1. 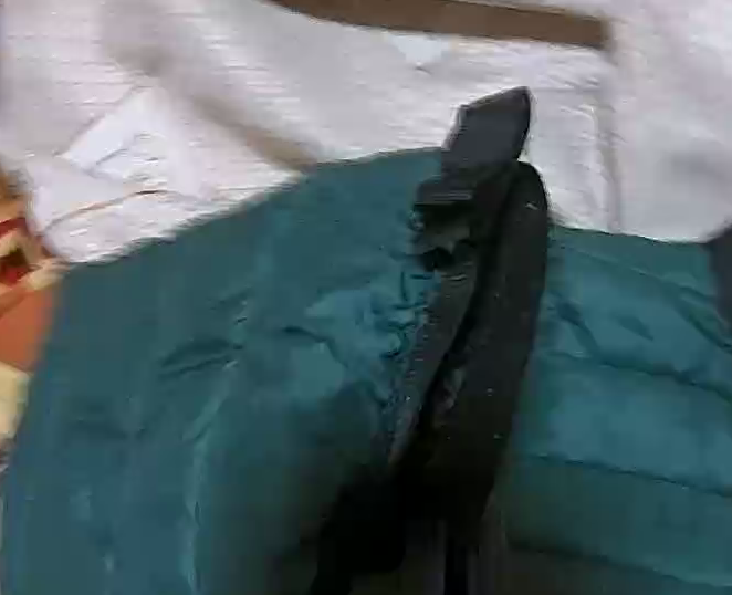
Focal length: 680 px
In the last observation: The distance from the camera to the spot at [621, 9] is thirty-two centimetres.
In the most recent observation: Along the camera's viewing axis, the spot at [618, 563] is twenty-five centimetres out.
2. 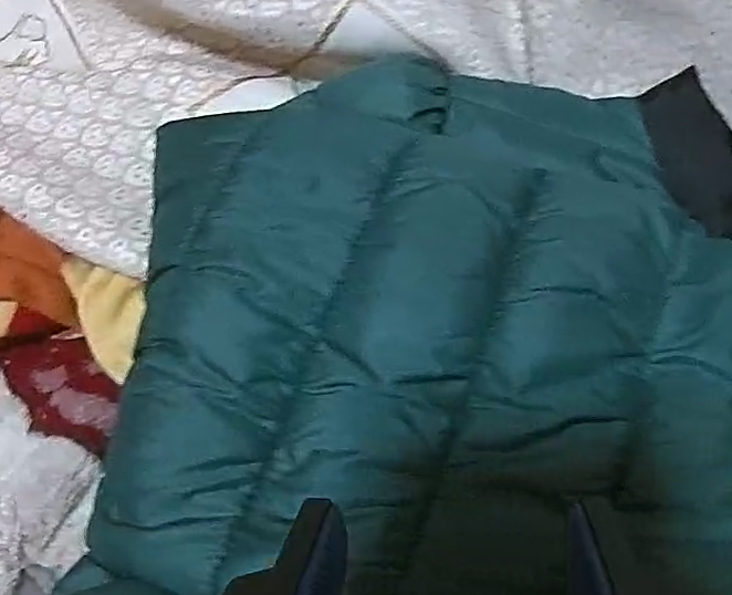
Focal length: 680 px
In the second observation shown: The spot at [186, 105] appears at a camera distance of thirty centimetres.
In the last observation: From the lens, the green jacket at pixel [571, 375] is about nineteen centimetres away.
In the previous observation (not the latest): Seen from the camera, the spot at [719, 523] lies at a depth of twenty-seven centimetres.
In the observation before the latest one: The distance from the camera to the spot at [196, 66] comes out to thirty-seven centimetres.
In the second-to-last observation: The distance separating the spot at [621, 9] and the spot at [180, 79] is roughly twenty-five centimetres.
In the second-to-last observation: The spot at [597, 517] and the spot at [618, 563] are two centimetres apart.
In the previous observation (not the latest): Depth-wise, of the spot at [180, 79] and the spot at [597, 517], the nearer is the spot at [597, 517].
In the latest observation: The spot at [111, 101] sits thirty centimetres from the camera.
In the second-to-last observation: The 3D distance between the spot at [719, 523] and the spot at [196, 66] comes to thirty-seven centimetres.
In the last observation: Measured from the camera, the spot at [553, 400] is nineteen centimetres away.
